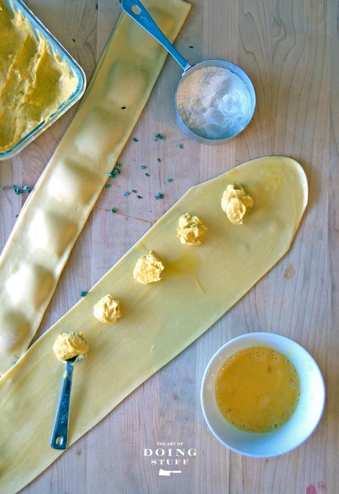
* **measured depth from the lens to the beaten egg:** 27.5 in.
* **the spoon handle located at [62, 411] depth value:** 27.2 in.
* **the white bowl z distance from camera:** 26.8 in.
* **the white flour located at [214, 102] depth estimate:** 27.1 in.
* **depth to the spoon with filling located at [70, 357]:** 27.0 in.
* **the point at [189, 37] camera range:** 28.0 in.
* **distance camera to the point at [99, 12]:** 27.8 in.
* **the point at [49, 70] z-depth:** 27.3 in.
